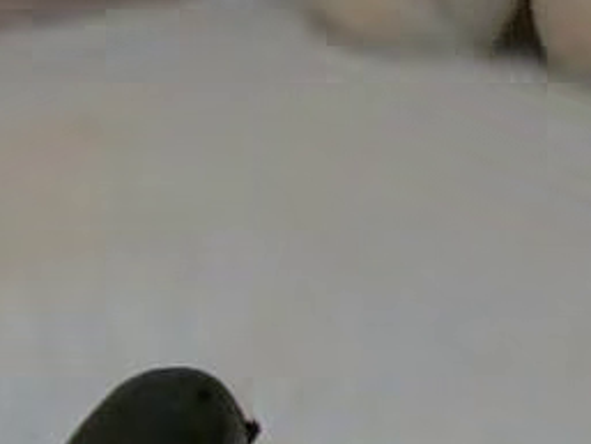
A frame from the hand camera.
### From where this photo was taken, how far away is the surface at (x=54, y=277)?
0.545m

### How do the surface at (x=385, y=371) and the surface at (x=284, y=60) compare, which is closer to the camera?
the surface at (x=385, y=371)

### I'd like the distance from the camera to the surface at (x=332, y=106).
0.882m

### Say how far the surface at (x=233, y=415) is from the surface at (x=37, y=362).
0.382m

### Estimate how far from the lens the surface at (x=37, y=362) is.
0.463m

